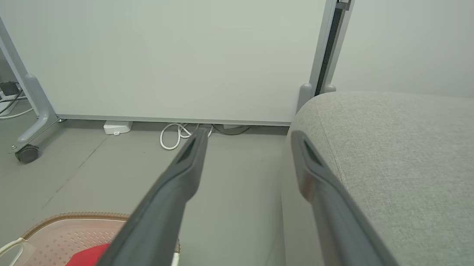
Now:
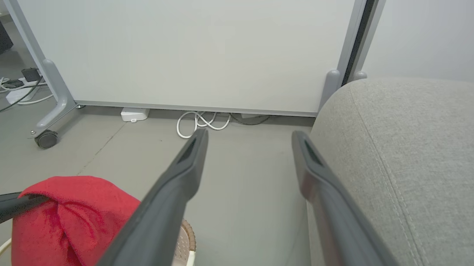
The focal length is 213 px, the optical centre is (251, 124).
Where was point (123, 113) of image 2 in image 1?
[106, 127]
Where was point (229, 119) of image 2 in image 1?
[212, 130]
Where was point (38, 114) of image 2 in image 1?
[18, 128]
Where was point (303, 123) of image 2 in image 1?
[280, 132]
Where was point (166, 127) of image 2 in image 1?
[149, 139]
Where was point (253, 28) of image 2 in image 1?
[231, 46]
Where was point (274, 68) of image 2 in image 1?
[252, 82]
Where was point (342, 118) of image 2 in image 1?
[308, 128]
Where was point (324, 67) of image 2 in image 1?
[297, 81]
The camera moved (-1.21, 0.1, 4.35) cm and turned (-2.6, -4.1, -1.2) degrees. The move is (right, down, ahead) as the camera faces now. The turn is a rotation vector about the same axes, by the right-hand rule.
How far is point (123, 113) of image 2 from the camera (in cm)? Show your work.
Same point in image 1: (106, 127)
Lens distortion: small
With the camera's turn undone = (106, 127) rotated by (2.6, 4.1, 1.2) degrees = (127, 115)
Shift in x = 127 - 123 = 4 px, too small to triangulate
Depth ≈ 79.5 cm
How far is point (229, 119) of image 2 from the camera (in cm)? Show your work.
Same point in image 1: (212, 130)
Lens distortion: small
With the camera's turn undone = (212, 130) rotated by (2.6, 4.1, 1.2) degrees = (228, 120)
Shift in x = 228 - 229 = -1 px, too small to triangulate
Depth ≈ 81.6 cm
